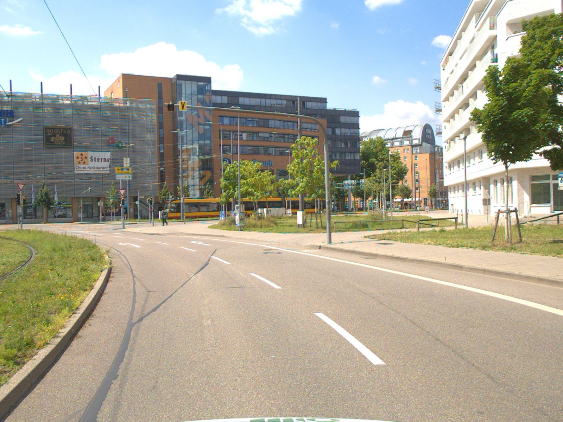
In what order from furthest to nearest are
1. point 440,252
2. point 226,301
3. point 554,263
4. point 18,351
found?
point 440,252 → point 554,263 → point 226,301 → point 18,351

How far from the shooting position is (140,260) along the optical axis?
19120mm

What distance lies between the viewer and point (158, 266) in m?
16.9

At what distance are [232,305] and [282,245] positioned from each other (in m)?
17.3

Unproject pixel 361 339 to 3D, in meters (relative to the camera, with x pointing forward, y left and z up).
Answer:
(6.94, -0.97, -1.49)

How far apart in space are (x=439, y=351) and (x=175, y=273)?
960 cm

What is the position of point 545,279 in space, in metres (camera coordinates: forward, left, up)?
(11.77, -5.38, -1.33)

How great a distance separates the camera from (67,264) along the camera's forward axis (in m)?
15.8

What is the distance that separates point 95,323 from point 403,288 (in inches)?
242

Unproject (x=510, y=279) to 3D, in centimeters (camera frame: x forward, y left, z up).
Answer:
(1291, -514, -146)

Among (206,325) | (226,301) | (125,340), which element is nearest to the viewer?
(125,340)

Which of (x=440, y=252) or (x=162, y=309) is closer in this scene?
(x=162, y=309)

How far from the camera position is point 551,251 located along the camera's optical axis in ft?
53.3

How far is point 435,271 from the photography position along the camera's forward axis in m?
14.8

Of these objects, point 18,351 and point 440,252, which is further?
point 440,252

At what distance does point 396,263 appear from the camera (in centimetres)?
1714

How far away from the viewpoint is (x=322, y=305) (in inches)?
381

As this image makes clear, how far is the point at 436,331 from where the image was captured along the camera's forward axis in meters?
7.36

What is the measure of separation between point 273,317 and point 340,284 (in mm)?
3980

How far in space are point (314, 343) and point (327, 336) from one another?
468 mm

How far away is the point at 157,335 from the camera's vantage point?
24.0ft

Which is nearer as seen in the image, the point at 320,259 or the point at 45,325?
the point at 45,325

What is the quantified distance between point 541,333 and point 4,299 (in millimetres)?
8417
